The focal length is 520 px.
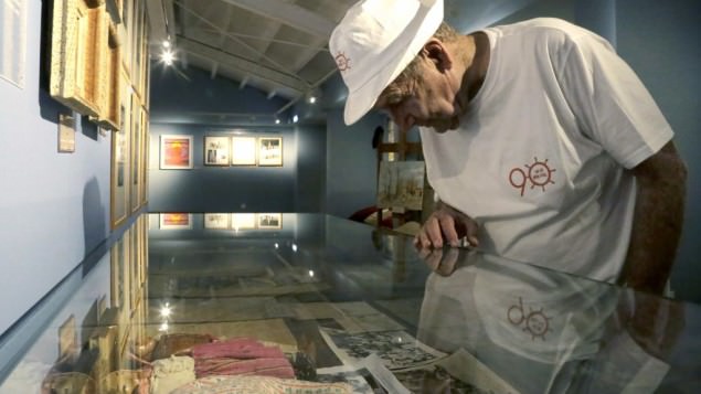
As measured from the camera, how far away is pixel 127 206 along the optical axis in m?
2.68

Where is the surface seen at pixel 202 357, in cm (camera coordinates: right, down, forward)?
(-15, 17, 53)

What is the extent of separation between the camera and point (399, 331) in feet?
2.11

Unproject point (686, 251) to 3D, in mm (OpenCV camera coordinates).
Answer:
(1621, 261, 2494)

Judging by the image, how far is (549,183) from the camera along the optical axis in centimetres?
104

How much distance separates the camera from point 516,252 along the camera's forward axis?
45.7 inches

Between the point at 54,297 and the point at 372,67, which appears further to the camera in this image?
the point at 372,67

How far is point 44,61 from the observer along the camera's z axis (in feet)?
3.21

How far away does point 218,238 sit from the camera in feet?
5.15

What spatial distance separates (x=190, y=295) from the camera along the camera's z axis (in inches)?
32.2

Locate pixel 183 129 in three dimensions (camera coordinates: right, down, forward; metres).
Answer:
(-3.61, -1.46, 11.20)

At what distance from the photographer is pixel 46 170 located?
996 mm

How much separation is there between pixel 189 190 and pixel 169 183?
0.44 meters

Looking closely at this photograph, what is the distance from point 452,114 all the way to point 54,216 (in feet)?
2.77

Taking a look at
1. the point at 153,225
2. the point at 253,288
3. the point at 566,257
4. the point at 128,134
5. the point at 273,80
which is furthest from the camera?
the point at 273,80

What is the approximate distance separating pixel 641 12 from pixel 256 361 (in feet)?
8.85

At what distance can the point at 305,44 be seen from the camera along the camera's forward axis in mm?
6629

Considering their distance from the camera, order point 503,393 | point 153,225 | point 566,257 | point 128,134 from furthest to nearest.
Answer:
point 128,134 → point 153,225 → point 566,257 → point 503,393

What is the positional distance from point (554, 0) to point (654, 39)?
59cm

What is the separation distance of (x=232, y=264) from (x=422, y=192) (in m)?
4.27

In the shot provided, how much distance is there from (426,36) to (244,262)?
619mm

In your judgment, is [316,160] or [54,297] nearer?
[54,297]

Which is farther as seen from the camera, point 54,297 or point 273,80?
point 273,80
